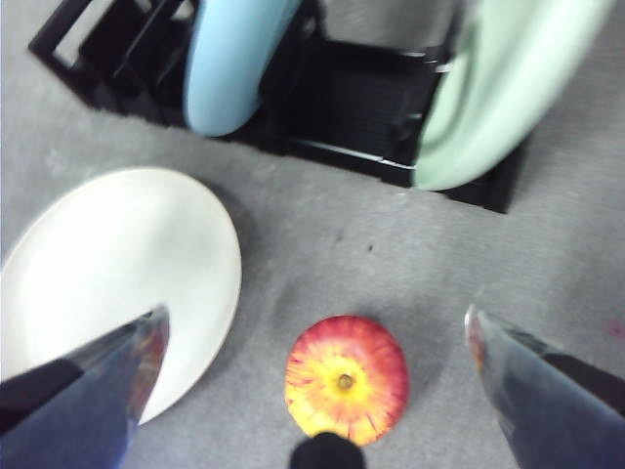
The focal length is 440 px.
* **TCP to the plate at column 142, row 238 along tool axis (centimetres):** 21.4
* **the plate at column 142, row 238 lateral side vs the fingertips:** left
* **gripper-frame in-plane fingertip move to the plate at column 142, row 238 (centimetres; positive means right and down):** -14.2, 6.0
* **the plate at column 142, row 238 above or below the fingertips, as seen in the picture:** above
